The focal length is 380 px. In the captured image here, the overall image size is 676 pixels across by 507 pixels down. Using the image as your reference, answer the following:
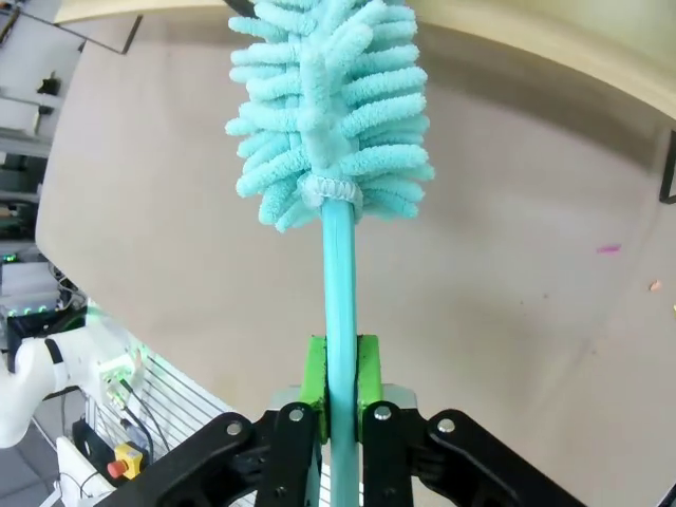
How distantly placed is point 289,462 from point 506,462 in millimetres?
53

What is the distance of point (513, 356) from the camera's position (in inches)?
13.81

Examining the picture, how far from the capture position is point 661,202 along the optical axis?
28.4 cm

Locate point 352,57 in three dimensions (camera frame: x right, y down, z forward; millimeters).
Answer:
(4, -66, 112)

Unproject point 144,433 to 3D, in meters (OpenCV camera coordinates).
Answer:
(-0.446, 0.397, 0.738)

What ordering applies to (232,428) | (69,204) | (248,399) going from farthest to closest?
(69,204)
(248,399)
(232,428)

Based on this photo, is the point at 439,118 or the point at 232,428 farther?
the point at 439,118

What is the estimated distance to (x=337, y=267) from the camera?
119mm

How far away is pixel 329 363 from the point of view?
11.9cm

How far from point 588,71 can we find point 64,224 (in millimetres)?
802

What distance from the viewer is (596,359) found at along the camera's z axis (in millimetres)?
318

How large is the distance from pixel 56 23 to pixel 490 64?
1.984 feet

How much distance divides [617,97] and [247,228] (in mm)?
445

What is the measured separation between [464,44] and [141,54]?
19.98 inches

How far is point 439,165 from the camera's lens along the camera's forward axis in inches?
14.47

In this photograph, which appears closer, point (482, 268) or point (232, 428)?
point (232, 428)

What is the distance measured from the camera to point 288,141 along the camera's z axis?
0.413ft

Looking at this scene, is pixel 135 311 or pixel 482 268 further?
pixel 135 311

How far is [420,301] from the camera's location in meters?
0.383

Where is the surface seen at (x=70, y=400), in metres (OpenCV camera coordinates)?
(-1.899, 0.994, 2.111)

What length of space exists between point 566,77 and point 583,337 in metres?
0.265

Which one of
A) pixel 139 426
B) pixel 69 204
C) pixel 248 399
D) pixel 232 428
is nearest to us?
pixel 232 428

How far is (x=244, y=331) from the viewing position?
0.461 m
